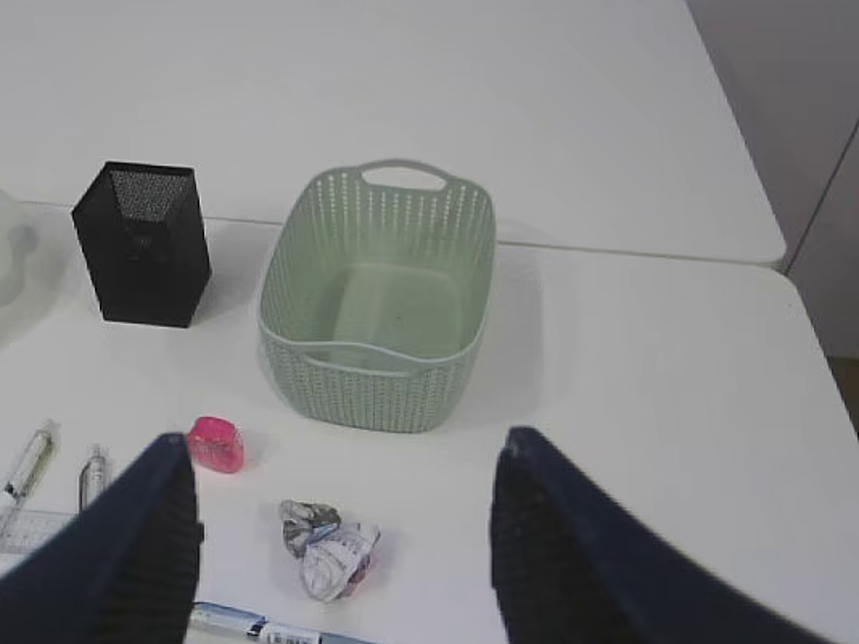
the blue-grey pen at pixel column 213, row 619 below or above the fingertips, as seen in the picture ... below
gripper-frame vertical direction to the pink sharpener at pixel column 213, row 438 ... down
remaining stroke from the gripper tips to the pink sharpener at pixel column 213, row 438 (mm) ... 327
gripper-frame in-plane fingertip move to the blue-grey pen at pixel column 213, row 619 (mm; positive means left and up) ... (+68, -283)
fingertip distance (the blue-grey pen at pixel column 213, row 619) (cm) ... 37.3
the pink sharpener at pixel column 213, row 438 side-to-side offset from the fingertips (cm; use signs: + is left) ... +7.7
